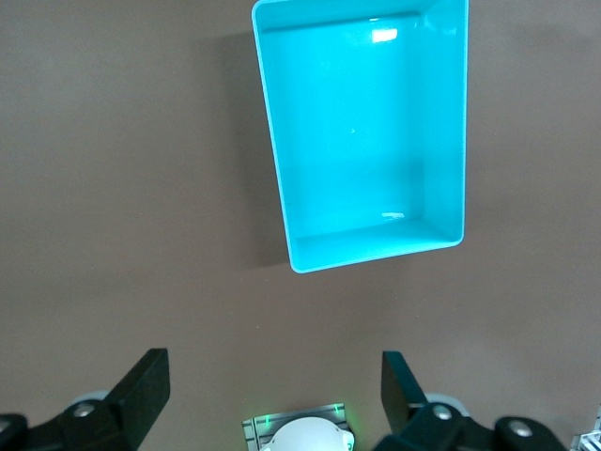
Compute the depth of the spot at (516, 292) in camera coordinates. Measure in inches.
26.1
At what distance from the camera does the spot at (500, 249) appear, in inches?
24.8
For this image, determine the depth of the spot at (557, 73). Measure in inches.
21.3
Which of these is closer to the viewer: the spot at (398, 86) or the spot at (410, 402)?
spot at (410, 402)
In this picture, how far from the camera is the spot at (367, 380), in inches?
26.9
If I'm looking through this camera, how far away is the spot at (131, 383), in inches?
4.7
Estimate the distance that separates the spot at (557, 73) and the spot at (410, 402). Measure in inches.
24.5
